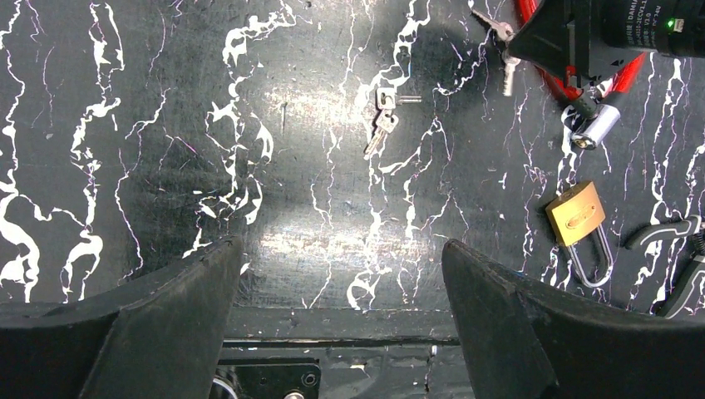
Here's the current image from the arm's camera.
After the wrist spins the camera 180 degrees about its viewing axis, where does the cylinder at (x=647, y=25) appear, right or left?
left

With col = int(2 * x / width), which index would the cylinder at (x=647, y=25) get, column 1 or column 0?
column 1

